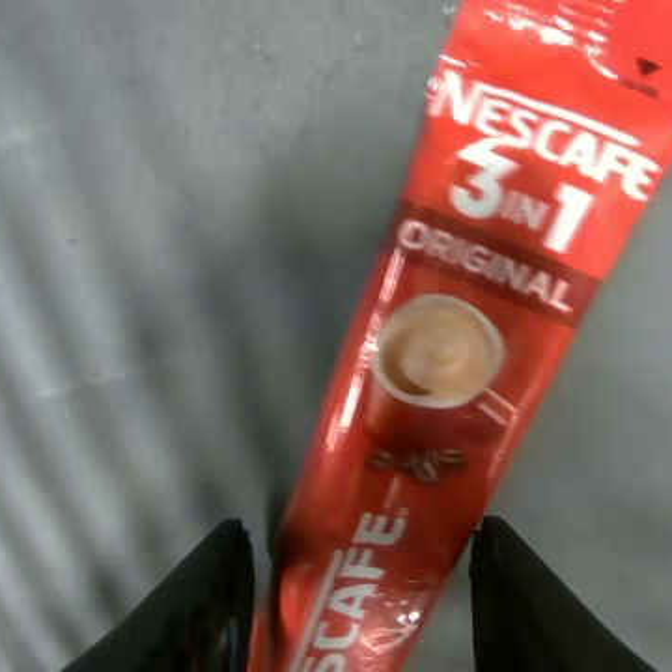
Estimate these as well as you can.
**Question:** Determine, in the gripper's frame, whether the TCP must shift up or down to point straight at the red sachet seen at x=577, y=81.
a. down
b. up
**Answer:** b

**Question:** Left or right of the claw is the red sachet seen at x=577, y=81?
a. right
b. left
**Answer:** a

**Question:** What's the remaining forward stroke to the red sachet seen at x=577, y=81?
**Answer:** 0.4 in

